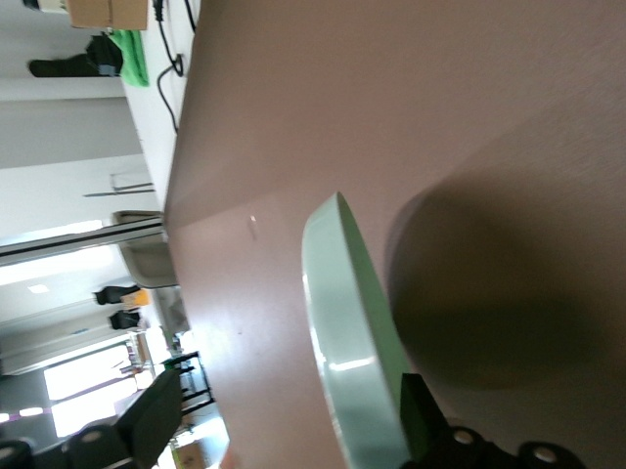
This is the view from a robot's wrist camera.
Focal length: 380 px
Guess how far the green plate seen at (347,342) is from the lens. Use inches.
Around 6.1 inches.
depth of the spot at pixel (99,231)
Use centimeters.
Around 102.9 centimeters.
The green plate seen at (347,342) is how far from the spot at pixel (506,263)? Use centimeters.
Around 9.5 centimeters.
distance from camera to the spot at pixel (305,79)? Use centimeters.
Around 30.6 centimeters.
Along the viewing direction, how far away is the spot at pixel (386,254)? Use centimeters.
Around 26.8 centimeters.
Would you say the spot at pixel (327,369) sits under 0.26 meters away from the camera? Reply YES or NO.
YES.
